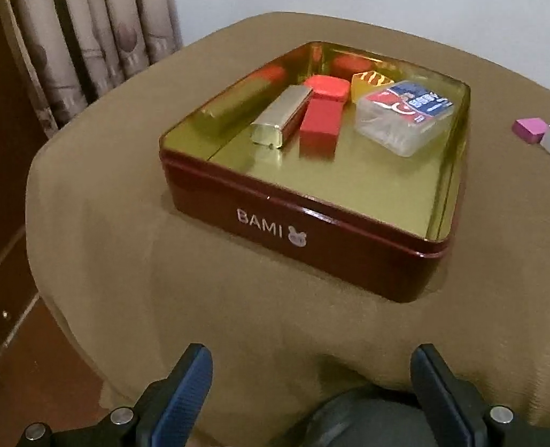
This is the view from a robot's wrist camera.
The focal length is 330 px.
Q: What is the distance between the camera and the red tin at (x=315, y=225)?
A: 155 mm.
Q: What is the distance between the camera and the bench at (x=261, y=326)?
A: 181 mm.
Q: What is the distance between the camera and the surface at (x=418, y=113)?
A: 237 mm.
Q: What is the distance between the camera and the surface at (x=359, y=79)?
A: 284 mm.
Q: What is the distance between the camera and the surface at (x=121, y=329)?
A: 251 mm.
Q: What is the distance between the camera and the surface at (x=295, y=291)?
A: 178 mm.
